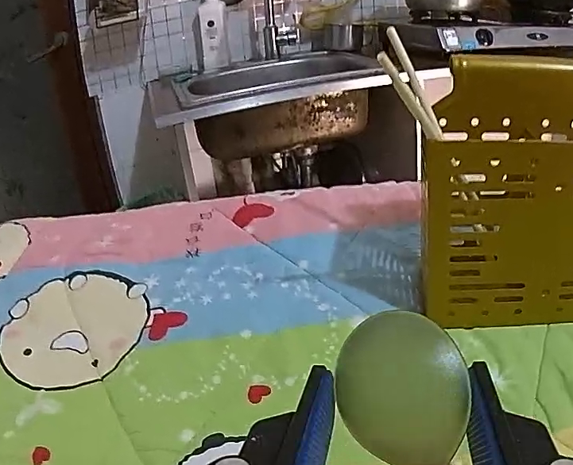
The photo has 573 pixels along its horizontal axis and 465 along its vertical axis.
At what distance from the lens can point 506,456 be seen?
2.95 inches

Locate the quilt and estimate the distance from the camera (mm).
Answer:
[79,390], 299 mm

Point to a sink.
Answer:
[278, 80]

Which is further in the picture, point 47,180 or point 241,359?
point 47,180

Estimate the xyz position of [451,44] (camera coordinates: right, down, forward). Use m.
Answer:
(0.409, -0.500, 1.169)

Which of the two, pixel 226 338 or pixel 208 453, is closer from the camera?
pixel 208 453

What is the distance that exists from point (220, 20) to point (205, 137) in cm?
48.9

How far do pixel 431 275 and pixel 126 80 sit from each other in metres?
1.402

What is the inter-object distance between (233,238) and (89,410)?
0.209 metres

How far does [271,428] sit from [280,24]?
1547mm

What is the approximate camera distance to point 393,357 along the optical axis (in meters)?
0.116

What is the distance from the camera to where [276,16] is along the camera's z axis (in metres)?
1.458

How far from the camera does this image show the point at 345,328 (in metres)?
0.316

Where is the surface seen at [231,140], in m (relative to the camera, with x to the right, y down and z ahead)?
(-0.134, -0.218, 1.151)

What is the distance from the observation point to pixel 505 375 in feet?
0.847

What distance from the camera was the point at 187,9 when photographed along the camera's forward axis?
141.1 cm

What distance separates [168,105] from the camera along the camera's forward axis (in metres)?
1.063

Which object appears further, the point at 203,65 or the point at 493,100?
the point at 203,65

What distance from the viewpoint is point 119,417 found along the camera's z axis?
275 millimetres

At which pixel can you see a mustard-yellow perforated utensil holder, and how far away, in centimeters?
[544,231], 26.4 centimeters

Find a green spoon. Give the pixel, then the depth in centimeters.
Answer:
(405, 382), 11.1 centimeters
